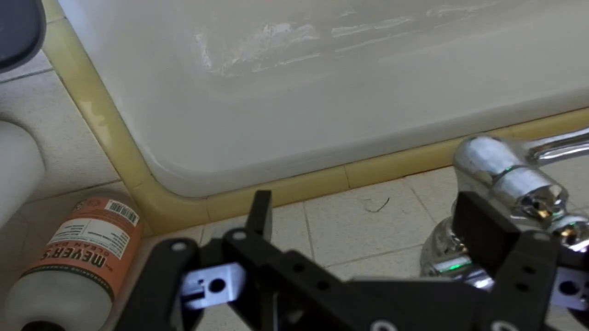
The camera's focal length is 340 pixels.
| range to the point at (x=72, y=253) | 25.2 cm |
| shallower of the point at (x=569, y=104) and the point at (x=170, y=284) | the point at (x=170, y=284) |
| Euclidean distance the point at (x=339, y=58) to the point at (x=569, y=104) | 25.6 cm |
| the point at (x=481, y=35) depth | 42.4 cm |
